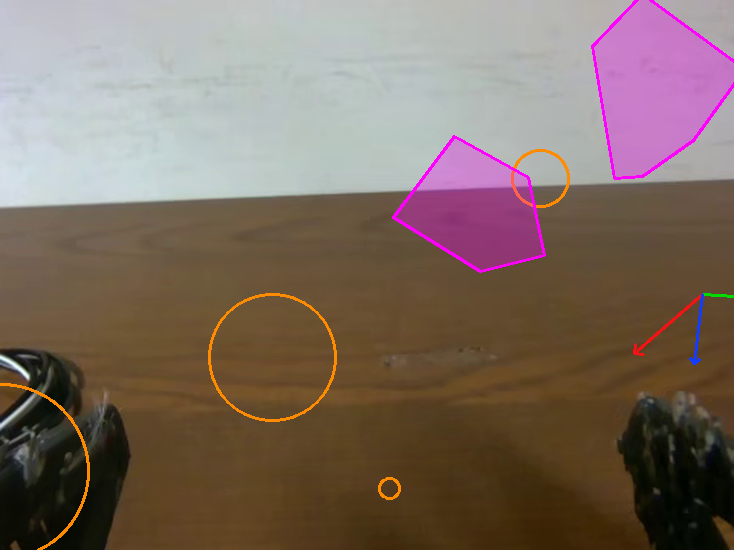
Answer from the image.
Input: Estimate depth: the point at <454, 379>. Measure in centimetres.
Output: Roughly 34.0 cm
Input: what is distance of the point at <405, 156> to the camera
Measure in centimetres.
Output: Roughly 59.2 cm
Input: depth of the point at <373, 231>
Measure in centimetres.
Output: Roughly 53.2 cm
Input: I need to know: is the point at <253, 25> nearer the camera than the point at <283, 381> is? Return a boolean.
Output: False
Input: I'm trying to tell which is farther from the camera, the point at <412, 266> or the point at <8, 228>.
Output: The point at <8, 228>
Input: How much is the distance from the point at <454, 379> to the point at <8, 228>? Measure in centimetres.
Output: Roughly 55.1 cm
